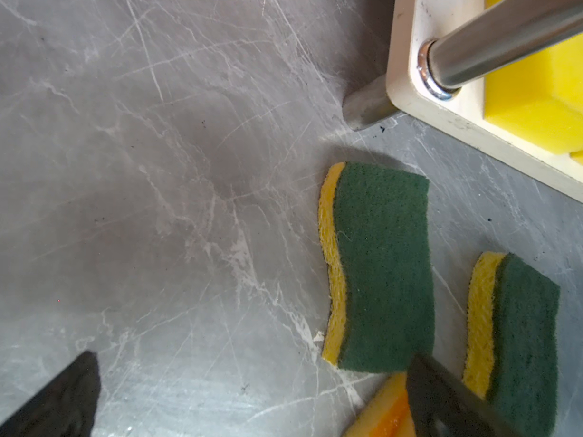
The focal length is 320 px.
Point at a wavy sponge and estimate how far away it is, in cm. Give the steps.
Location: (511, 357)
Endpoints: (468, 347), (556, 352)
Size in the image = sqrt((556 - 468)^2 + (352 - 347)^2) = 88 px
Actual size: about 6.7 cm
Depth = focal length * actual size / size in the image = 320 * 6.7 / 88 = 24.4 cm
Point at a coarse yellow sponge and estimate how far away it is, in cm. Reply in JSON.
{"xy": [552, 96], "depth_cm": 14.9}
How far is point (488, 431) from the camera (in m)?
0.07
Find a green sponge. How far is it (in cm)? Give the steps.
Location: (372, 199)
Endpoints: (328, 268), (430, 265)
Size in the image = sqrt((430 - 328)^2 + (268 - 265)^2) = 102 px
Actual size: about 6.6 cm
Depth = focal length * actual size / size in the image = 320 * 6.6 / 102 = 20.7 cm
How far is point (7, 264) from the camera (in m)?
0.14
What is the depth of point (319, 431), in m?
0.19
